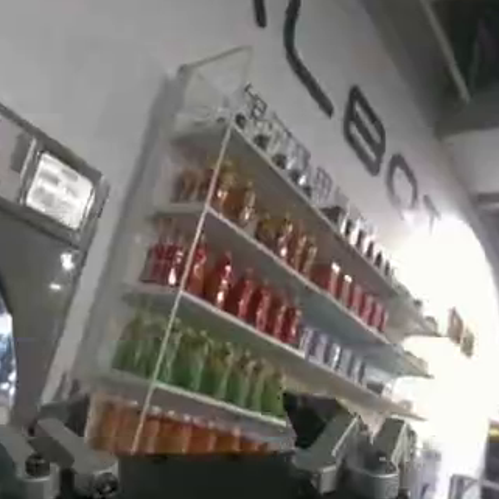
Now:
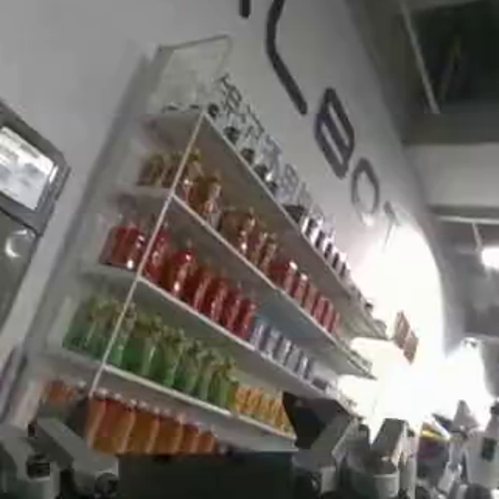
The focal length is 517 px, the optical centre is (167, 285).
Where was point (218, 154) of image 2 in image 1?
[249, 163]
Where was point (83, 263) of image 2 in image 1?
[125, 284]
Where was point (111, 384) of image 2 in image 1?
[163, 402]
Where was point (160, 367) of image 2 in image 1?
[211, 381]
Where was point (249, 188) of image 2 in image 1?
[283, 194]
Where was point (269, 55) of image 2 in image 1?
[290, 61]
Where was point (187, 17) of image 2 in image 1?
[205, 34]
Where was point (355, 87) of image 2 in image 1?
[380, 83]
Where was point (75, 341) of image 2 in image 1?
[124, 360]
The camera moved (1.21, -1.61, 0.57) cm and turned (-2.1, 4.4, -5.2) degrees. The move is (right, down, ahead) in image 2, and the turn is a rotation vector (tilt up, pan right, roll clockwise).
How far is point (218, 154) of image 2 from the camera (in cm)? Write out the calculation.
Match in image 1: (249, 163)
Lens distortion: small
Without the rotation = (249, 163) rotated by (2.1, -4.4, 5.2) degrees = (221, 150)
Parallax in y = 150 − 154 = -4 px, too small to triangulate
Estimated depth ≈ 206.4 cm
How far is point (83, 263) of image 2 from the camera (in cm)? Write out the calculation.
Match in image 1: (125, 284)
Lens distortion: small
Without the rotation = (125, 284) rotated by (2.1, -4.4, 5.2) degrees = (86, 259)
Parallax in y = 259 − 263 = -4 px, too small to triangulate
Estimated depth ≈ 203.2 cm
